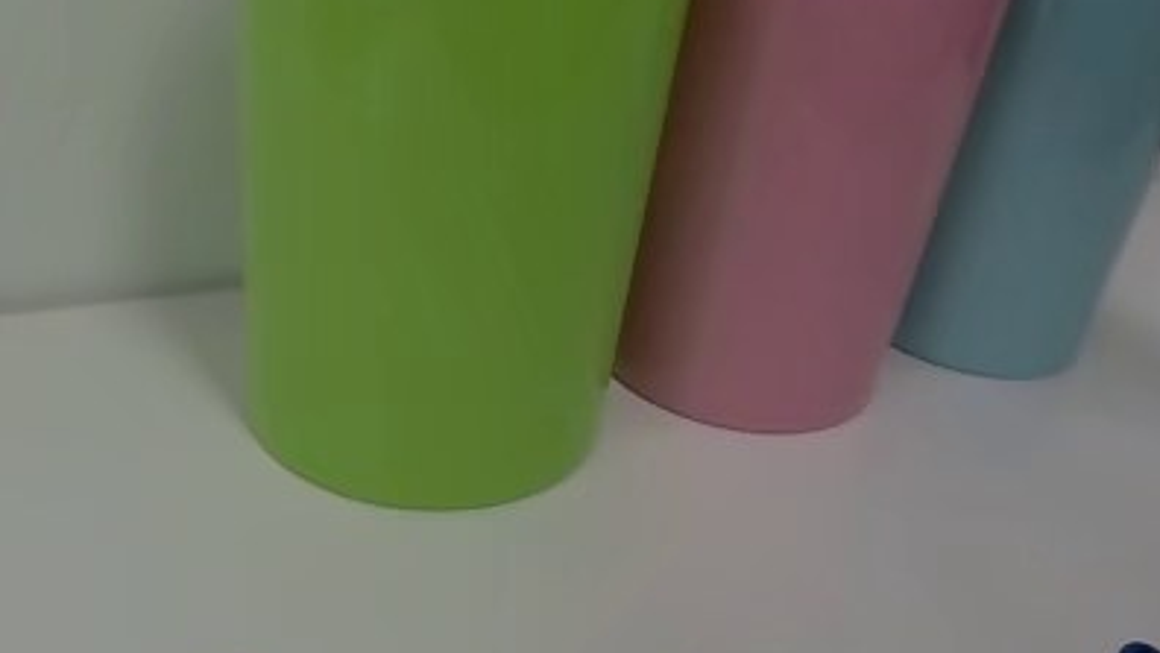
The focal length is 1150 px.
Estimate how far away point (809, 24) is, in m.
0.420
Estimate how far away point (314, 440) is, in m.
0.408
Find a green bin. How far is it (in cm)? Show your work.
Position in the image: (440, 185)
Edge pixels: (245, 132), (640, 220)
Apparent size = √((640 − 245)² + (220 − 132)²) = 405 px
Physical size ≈ 13.6 cm
Depth = focal length × physical size ÷ apparent size = 1150 × 13.6 ÷ 405 = 38.6 cm
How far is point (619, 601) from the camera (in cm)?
40.5
